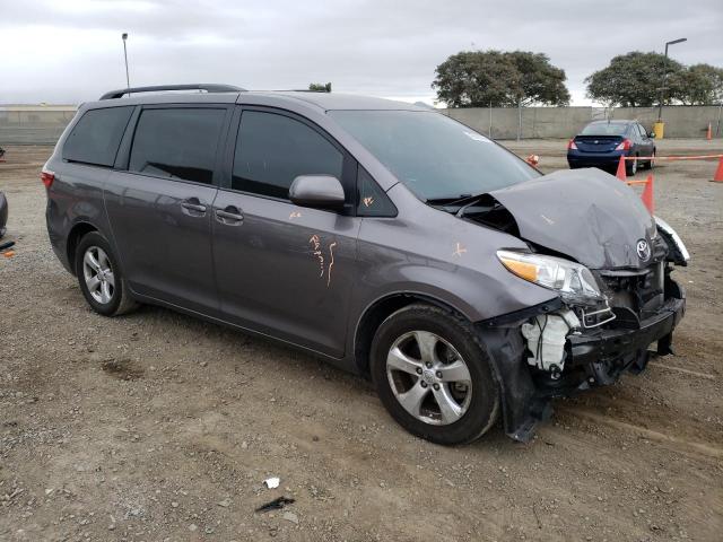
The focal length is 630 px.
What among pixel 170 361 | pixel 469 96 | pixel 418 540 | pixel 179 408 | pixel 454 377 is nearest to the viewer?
pixel 418 540

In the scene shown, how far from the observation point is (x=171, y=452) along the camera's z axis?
3316 mm

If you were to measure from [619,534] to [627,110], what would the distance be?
1671 inches

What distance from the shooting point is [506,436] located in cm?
342

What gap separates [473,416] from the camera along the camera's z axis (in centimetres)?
314

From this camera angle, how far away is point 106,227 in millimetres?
4953

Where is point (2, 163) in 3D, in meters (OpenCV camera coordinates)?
(-12.82, -3.86, 22.47)

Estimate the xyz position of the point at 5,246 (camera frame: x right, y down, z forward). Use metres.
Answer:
(-4.59, -0.31, 8.09)

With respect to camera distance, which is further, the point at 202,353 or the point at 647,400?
the point at 202,353

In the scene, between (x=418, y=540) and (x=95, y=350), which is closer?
(x=418, y=540)

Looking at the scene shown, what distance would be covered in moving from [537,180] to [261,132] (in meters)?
1.76

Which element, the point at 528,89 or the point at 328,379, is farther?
the point at 528,89

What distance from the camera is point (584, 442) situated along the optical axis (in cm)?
338

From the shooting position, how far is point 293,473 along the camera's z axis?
10.3ft

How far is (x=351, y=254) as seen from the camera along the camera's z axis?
3449 millimetres

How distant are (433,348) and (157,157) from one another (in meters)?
2.64

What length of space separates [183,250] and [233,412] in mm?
1248

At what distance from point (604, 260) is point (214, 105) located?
2.71 metres

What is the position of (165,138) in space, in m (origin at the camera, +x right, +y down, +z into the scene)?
(-1.44, -0.97, 4.61)

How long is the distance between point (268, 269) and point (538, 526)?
2.07m

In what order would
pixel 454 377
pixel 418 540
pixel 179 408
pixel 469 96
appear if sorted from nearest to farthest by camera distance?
pixel 418 540
pixel 454 377
pixel 179 408
pixel 469 96

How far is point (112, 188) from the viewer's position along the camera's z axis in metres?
4.84

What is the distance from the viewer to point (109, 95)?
5.51 metres
